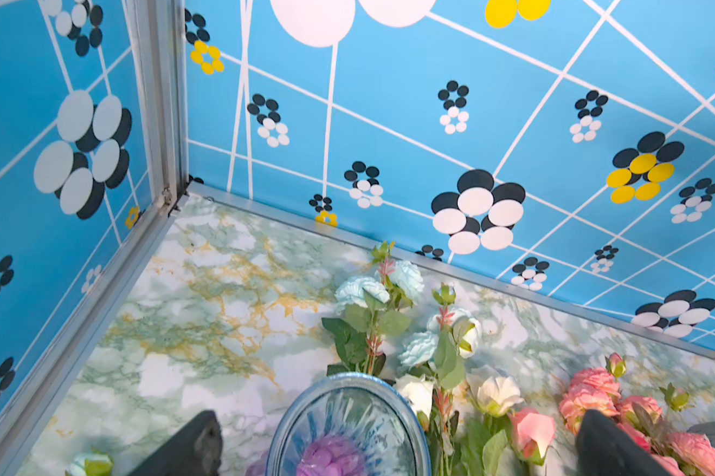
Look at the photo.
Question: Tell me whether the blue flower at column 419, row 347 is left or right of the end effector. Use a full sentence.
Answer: In this image, the blue flower at column 419, row 347 sits on the gripper's right.

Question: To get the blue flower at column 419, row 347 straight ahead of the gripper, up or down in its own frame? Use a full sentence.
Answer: To aim directly at the blue flower at column 419, row 347, the end effector must shift, in its own frame, down.

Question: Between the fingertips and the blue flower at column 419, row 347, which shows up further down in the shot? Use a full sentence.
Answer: The fingertips are further down in the shot.

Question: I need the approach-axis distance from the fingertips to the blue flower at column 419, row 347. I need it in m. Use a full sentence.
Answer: Ignoring sideways offset, the blue flower at column 419, row 347 is ahead of the fingertips along the gripper's pointing direction by 0.296 m.

